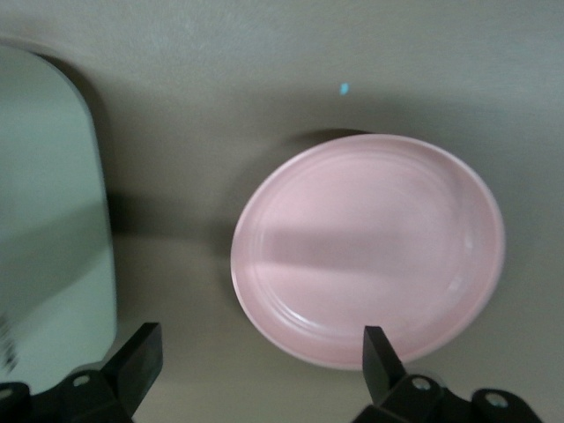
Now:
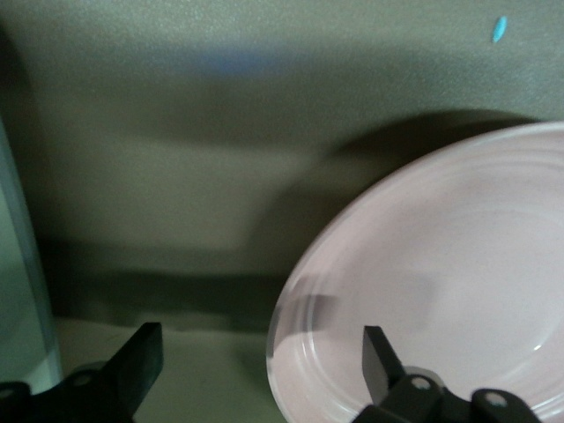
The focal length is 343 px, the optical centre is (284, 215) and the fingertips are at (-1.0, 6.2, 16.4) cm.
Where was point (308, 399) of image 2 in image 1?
[263, 308]
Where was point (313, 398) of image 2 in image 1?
[266, 307]
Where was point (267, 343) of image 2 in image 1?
[231, 263]
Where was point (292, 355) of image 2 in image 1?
[248, 272]
